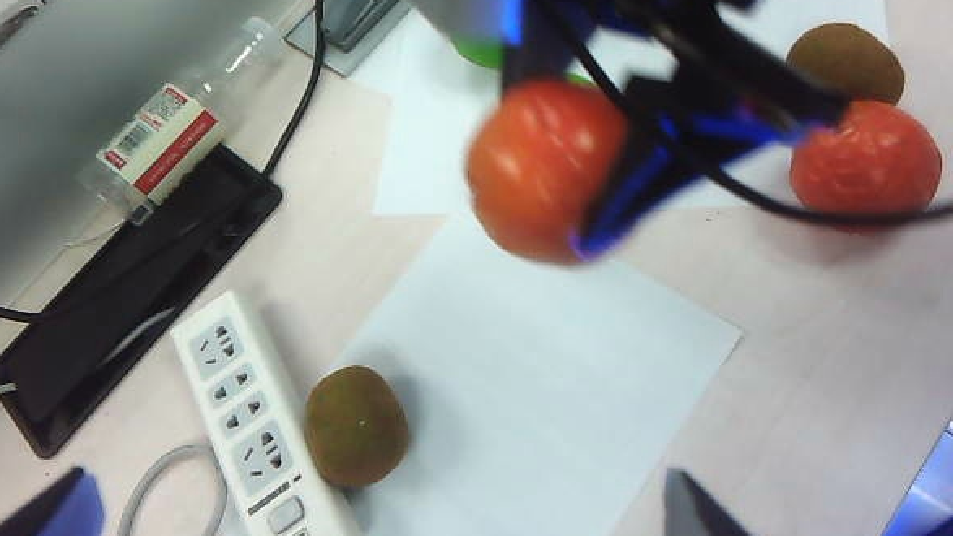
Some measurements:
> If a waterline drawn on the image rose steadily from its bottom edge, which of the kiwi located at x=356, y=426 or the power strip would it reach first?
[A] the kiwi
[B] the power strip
B
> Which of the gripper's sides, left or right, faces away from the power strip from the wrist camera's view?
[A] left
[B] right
B
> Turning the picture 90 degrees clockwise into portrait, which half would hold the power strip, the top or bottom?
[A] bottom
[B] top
B
